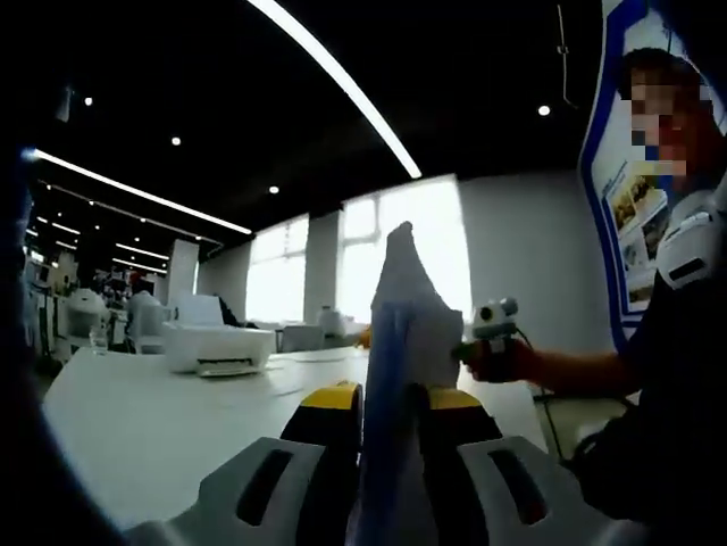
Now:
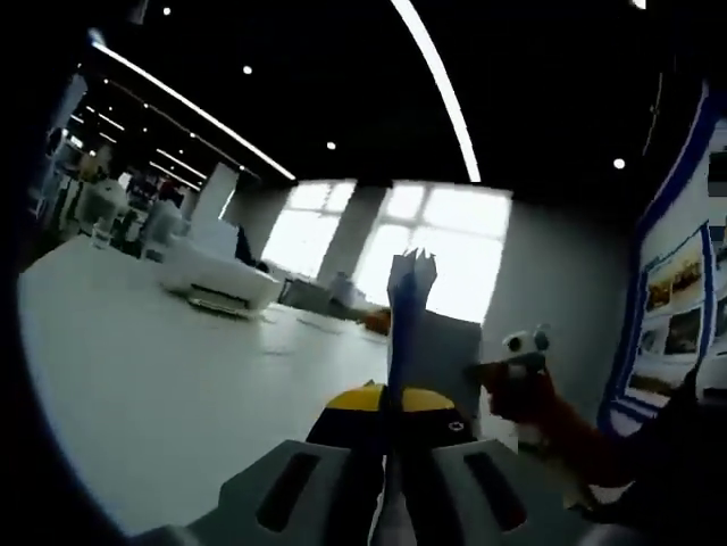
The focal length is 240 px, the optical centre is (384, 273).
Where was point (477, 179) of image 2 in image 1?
[418, 173]
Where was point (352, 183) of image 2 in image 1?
[305, 218]
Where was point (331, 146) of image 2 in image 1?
[274, 190]
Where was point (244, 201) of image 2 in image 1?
[211, 270]
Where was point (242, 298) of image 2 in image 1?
[244, 358]
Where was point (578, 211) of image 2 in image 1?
[522, 166]
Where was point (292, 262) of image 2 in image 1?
[276, 313]
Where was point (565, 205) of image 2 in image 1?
[507, 166]
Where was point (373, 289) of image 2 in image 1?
[357, 310]
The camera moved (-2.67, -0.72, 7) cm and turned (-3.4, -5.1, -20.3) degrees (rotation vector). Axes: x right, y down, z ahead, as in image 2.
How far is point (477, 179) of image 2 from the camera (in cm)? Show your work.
In image 1: (418, 173)
Lens distortion: too large to triangulate
Estimated depth: about 241.2 cm
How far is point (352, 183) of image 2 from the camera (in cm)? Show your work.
In image 1: (305, 218)
Lens distortion: small
With the camera's turn undone = (305, 218) rotated by (3.4, 5.1, 20.3) degrees = (353, 184)
Parallax in x = 353 - 352 = 1 px, too small to triangulate
Estimated depth: about 375.6 cm
